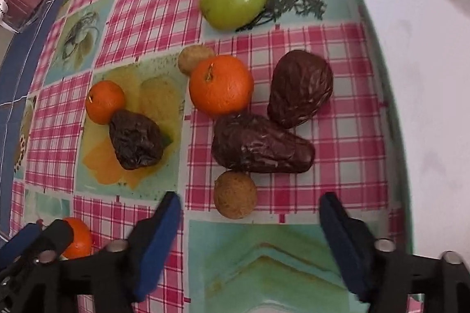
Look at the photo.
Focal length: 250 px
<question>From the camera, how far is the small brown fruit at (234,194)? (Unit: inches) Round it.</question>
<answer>5 inches</answer>
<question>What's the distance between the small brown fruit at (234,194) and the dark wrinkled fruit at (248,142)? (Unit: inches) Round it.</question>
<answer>1 inch</answer>
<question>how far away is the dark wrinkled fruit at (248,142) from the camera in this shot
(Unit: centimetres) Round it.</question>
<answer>12 centimetres</answer>
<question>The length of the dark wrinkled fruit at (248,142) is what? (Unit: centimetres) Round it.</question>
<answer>5 centimetres</answer>
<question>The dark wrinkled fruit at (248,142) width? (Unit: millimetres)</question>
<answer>28 millimetres</answer>
